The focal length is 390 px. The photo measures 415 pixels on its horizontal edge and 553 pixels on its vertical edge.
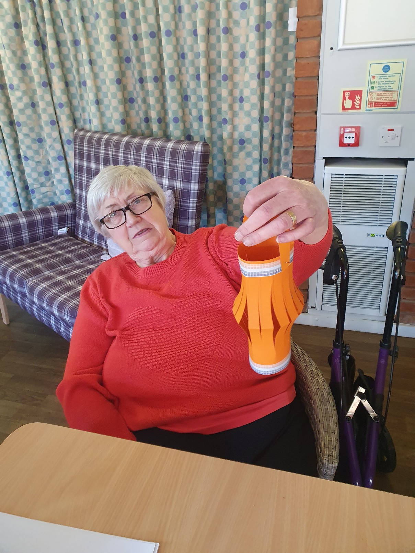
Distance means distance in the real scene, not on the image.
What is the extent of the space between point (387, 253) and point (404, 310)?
36cm

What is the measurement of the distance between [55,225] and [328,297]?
73.3 inches

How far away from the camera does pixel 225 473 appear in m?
0.63

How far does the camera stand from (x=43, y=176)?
2947mm

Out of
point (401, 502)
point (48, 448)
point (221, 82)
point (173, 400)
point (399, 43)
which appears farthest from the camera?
point (221, 82)

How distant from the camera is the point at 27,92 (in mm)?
2719

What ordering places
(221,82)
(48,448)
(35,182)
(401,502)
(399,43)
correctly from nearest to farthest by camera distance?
1. (401,502)
2. (48,448)
3. (399,43)
4. (221,82)
5. (35,182)

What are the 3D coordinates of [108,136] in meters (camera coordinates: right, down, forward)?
(-0.62, -0.88, 2.44)

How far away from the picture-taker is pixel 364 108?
5.87 ft

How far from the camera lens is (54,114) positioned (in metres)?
2.72

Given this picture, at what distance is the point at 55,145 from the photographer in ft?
9.12

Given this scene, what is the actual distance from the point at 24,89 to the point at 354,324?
8.74 ft

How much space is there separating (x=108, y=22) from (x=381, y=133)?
66.0 inches

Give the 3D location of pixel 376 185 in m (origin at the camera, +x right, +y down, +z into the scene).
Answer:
(0.82, -0.44, 1.88)

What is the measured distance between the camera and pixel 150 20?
2227 mm

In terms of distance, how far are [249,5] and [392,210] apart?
4.21 feet

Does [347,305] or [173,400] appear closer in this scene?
[173,400]

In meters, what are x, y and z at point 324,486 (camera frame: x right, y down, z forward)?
(0.18, 0.32, 0.59)

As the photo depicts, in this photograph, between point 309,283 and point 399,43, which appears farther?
point 309,283

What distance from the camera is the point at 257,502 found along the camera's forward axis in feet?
1.90

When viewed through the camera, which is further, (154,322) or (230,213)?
(230,213)

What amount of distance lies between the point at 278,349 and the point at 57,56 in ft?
8.70

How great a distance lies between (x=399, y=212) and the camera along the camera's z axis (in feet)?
6.25
